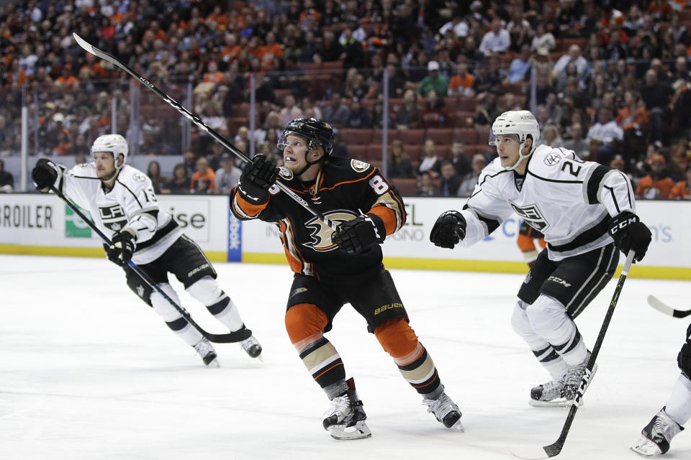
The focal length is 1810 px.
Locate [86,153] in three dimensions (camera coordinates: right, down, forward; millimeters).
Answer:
(-3245, -959, 22687)

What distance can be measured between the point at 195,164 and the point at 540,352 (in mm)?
14608

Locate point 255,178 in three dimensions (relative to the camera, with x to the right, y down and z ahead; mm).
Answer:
(-322, -183, 6465)

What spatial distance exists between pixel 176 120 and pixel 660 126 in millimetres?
6202

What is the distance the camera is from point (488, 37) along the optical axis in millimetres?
23312

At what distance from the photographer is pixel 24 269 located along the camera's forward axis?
65.3 feet

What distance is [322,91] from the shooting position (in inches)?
862

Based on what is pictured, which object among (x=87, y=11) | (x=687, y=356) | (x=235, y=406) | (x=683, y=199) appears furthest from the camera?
(x=87, y=11)

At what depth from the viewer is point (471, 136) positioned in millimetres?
20500

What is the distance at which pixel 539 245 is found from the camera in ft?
49.4

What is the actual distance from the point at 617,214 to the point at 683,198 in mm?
11561

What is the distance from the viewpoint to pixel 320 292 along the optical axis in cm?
688

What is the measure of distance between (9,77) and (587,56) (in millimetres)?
13693

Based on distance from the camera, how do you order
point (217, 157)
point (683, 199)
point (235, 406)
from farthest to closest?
point (217, 157) → point (683, 199) → point (235, 406)

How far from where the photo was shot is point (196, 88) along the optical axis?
2228cm

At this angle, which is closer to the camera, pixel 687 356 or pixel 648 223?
pixel 687 356

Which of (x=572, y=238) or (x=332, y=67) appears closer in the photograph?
(x=572, y=238)

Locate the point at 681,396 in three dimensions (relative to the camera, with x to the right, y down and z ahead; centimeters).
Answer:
(111, 55, 598)

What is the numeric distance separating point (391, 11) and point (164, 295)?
16546mm

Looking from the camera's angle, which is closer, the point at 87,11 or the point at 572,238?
the point at 572,238

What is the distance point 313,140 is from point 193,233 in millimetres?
15544

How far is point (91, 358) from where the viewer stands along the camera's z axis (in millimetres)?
9977

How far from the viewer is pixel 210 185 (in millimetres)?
22047
